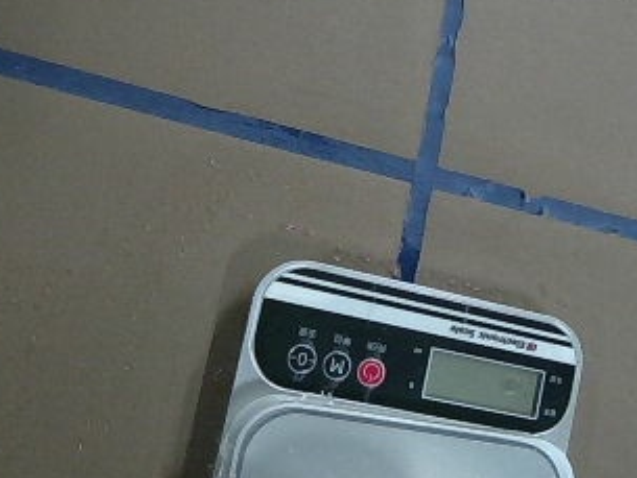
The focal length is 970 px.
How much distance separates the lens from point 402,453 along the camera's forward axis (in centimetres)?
37.9

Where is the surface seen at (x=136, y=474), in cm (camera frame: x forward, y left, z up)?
(39.0, 7.0, -9.2)

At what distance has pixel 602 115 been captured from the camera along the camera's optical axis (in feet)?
1.474

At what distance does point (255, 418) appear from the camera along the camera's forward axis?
36.4 cm

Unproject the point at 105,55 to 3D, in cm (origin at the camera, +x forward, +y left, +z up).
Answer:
(39.7, 8.3, 7.2)

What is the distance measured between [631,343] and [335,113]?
0.177 metres

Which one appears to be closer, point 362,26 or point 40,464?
point 40,464

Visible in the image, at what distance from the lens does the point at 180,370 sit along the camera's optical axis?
396 mm

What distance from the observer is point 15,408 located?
381mm

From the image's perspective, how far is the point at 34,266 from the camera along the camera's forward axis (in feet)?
1.266

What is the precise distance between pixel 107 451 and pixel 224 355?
57 millimetres

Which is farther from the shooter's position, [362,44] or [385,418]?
[362,44]

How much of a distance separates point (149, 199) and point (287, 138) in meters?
0.062

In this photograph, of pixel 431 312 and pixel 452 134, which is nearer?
pixel 431 312

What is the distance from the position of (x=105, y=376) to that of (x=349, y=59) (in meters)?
0.165

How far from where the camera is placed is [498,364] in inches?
15.99

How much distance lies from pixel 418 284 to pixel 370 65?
99mm

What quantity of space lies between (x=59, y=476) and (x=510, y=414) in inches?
7.15

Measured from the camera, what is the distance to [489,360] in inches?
15.95

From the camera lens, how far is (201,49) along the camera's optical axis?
40.6 centimetres

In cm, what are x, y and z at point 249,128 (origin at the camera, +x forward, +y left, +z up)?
(40.9, 2.8, 4.6)
